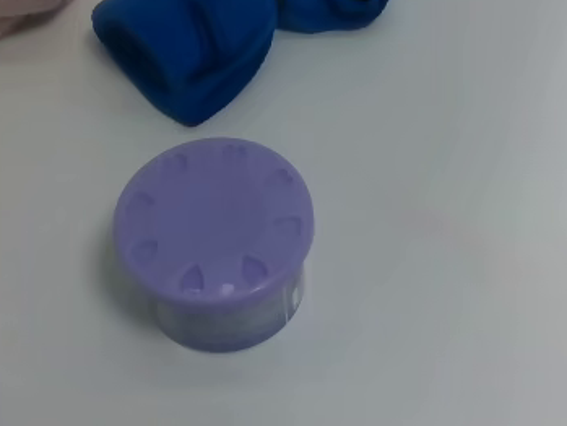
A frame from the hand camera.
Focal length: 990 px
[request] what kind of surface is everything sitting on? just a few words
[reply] a plain white surface
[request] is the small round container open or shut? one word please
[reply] shut
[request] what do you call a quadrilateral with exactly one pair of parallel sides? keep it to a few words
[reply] a trapezoid (or trapezium)
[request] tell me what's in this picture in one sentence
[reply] a small clear round container with a purple lid sits on a white surface, with a dark blue object behind it and a bit of something pinkish in the top left corner.
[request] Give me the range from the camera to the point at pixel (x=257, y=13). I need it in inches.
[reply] Around 18.8 inches.
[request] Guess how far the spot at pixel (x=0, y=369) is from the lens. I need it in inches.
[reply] Roughly 16.1 inches.
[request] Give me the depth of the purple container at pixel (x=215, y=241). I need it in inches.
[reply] Around 14.7 inches.
